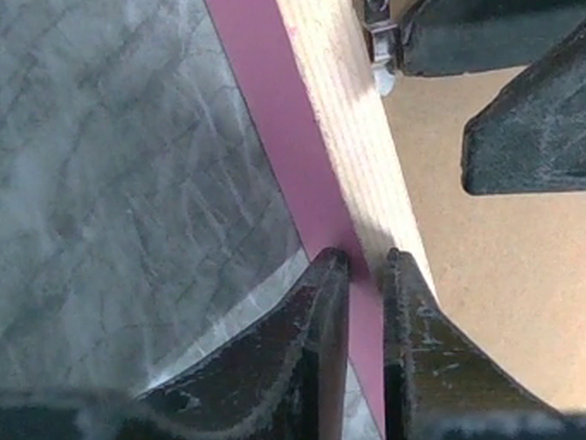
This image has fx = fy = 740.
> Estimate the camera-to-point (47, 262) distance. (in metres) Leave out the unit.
0.122
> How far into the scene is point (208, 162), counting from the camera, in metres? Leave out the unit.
0.137
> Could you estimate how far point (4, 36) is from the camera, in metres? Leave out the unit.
0.109
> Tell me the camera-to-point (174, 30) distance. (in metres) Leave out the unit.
0.125
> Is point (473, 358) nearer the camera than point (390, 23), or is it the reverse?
point (473, 358)
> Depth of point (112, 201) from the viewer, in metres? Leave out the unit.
0.127
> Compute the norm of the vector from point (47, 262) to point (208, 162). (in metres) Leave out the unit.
0.032
